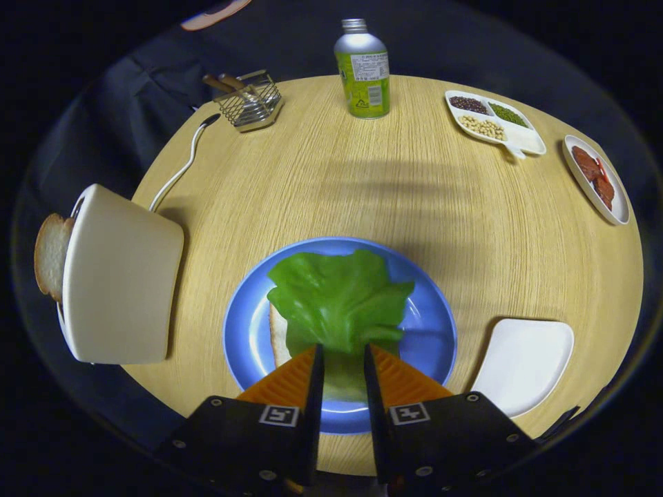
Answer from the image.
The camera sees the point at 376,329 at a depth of 163 mm.
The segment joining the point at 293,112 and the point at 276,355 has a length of 414 mm.
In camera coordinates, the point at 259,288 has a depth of 210 mm.
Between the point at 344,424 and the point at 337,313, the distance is 137 mm.
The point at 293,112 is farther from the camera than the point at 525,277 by 152 mm.
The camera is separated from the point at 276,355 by 190 mm.
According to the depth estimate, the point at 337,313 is 168 mm from the camera.
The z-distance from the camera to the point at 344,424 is 153 mm.
